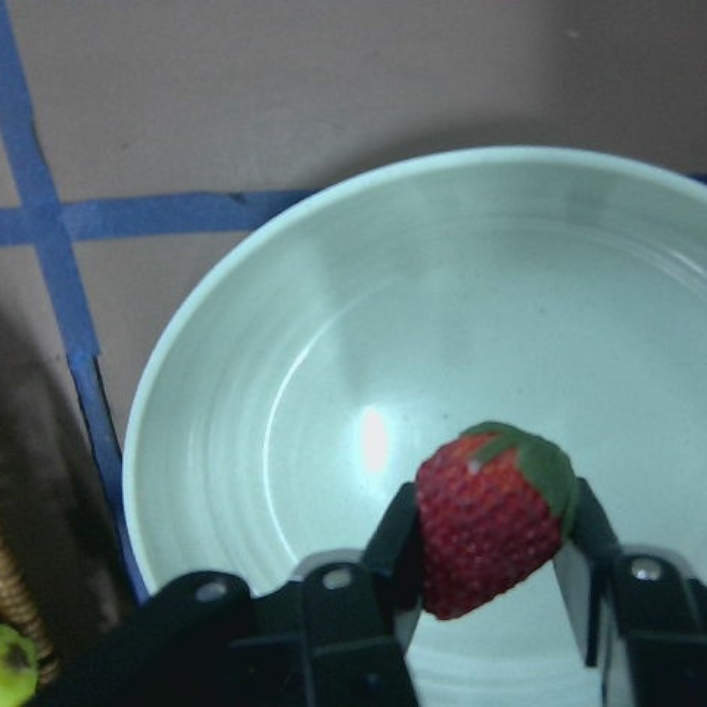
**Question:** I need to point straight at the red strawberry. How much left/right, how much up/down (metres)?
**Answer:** 0.002 m left / 0.012 m up.

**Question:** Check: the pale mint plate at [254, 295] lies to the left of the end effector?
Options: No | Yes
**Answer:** Yes

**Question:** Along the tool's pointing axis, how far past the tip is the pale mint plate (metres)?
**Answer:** 0.015 m.

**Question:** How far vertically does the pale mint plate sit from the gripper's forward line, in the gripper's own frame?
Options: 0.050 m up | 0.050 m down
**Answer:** 0.050 m up

